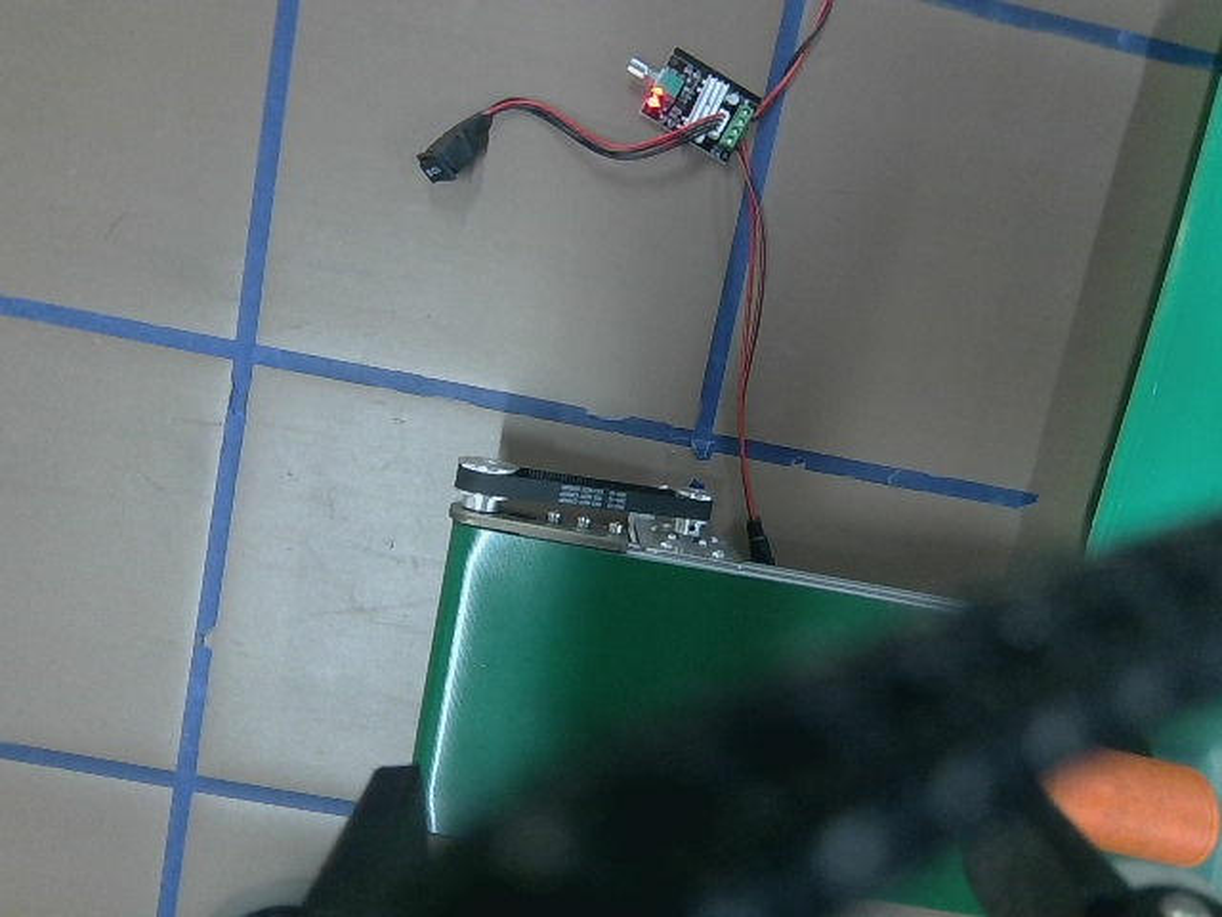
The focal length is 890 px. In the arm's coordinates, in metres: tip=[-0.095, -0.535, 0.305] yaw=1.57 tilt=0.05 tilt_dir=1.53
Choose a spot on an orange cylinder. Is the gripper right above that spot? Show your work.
Orange cylinder: at (1138, 807)
Going straight down, the gripper lands at: (684, 779)
Gap right in the picture ≈ 0.225 m
Gap up in the picture ≈ -0.125 m
Picture right, in the arm's axes = (cos(yaw), sin(yaw)) = (cos(1.57), sin(1.57)) = (0.001, 1.000)
Picture up, in the arm's axes = (-sin(yaw), cos(yaw)) = (-1.000, 0.001)
Move = gap right × picture right + gap up × picture up = 0.225 × (0.001, 1.000) + (-0.125) × (-1.000, 0.001) = (0.125, 0.225) m
New position = tip + move = (-0.095, -0.535) + (0.125, 0.225) = (0.030, -0.310) m
Length of the move = √(0.125² + 0.225²) = 0.257 m
Lined up (within 0.02 m)? 0.257 ≥ 0.02, so no
